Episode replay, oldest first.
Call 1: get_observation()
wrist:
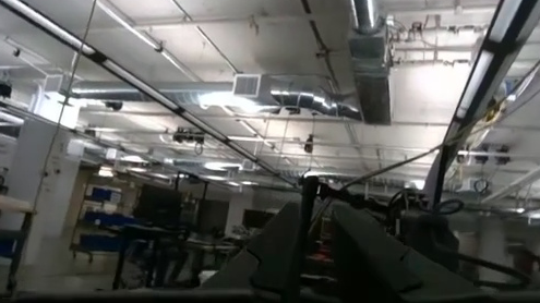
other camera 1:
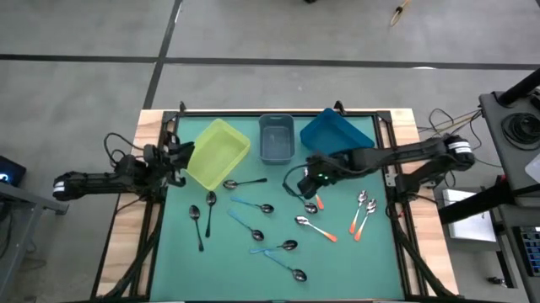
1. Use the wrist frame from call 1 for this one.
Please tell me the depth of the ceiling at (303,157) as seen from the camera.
20.0 feet.
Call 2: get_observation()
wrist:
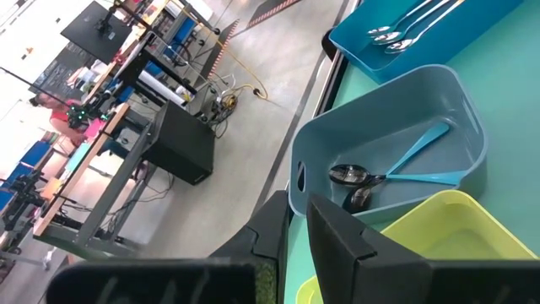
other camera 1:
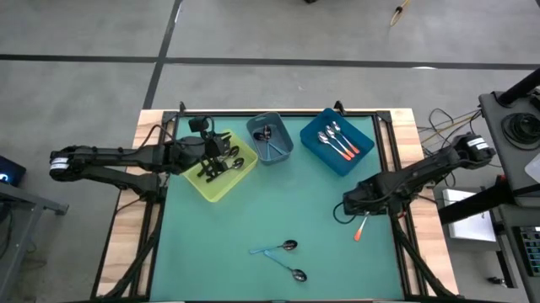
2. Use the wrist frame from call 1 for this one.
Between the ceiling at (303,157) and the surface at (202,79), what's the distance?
Somewhere around 7.9 feet.
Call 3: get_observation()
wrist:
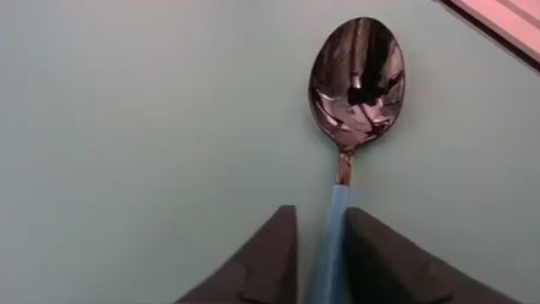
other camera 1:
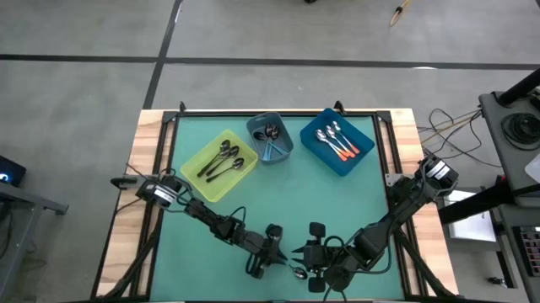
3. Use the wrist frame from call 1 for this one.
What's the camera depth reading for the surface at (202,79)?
Looks like 14.4 feet.
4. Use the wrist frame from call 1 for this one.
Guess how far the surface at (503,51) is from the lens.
Looks like 7.4 feet.
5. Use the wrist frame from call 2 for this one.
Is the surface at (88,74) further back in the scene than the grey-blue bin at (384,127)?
yes
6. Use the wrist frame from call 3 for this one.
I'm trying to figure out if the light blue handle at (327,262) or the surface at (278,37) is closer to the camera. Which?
The light blue handle at (327,262) is nearer.
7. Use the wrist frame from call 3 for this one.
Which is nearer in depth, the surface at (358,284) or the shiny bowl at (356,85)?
The surface at (358,284), I think.
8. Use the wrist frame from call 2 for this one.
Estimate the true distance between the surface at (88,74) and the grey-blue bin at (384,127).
I get 16.3 feet.
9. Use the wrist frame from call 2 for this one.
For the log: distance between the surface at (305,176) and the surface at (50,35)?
roughly 16.6 feet
